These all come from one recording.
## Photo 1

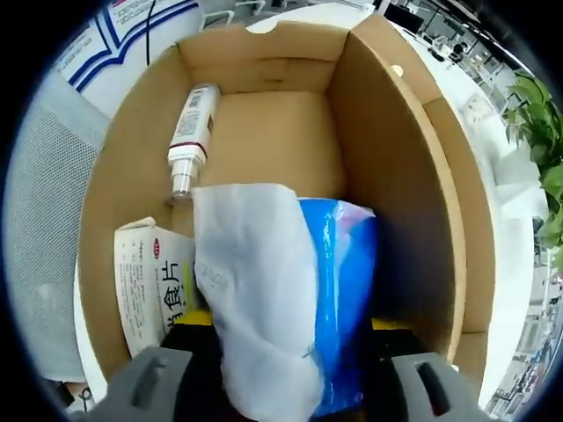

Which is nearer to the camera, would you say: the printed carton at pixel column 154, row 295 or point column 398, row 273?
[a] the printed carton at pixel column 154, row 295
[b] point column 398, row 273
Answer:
a
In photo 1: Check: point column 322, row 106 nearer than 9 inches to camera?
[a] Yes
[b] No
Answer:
a
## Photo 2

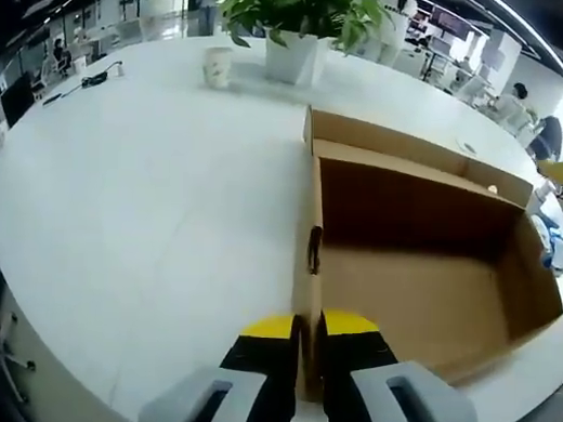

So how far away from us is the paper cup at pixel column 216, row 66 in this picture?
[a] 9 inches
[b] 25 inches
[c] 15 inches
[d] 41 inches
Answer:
c
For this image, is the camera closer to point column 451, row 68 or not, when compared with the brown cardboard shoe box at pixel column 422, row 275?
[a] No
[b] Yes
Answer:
a
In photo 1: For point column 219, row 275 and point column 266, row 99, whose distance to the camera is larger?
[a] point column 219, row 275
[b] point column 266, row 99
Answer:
b
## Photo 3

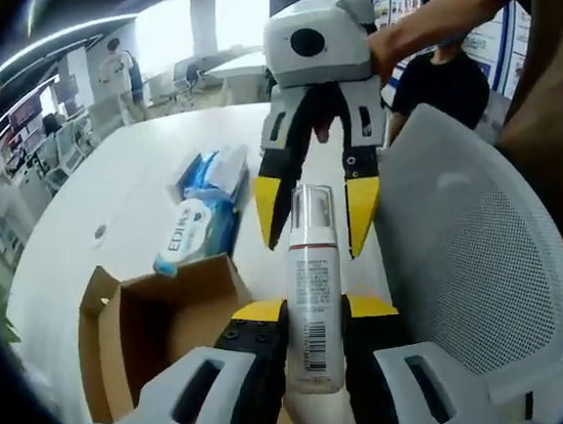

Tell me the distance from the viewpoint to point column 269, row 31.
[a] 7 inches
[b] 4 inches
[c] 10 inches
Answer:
b
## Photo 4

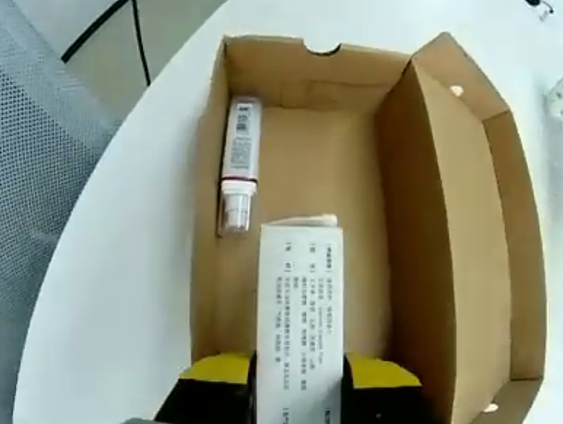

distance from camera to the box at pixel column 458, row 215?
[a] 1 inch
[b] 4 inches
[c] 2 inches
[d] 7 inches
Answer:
d
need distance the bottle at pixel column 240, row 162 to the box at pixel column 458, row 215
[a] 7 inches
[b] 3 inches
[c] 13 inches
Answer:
a
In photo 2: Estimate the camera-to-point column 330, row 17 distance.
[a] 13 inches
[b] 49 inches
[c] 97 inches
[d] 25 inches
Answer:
a
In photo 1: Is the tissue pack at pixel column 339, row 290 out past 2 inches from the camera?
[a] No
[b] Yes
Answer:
b
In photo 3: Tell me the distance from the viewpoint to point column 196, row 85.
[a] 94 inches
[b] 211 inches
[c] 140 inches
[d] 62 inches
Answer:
c
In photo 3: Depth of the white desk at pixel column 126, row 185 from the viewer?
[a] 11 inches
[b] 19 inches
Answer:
b
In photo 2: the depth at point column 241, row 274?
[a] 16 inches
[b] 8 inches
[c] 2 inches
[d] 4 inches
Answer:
b
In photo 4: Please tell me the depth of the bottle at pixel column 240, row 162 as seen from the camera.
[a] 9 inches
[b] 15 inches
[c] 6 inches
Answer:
a
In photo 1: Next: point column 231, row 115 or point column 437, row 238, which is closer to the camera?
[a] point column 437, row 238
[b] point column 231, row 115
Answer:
a
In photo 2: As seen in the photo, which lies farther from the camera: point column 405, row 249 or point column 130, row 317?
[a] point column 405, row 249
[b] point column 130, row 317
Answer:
a
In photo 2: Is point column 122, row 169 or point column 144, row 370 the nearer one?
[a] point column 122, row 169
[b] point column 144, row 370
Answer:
b
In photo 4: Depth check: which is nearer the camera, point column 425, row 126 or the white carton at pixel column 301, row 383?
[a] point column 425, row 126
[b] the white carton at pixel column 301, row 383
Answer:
b
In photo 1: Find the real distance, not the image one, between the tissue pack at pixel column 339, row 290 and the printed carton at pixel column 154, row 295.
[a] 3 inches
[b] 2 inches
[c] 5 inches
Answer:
a
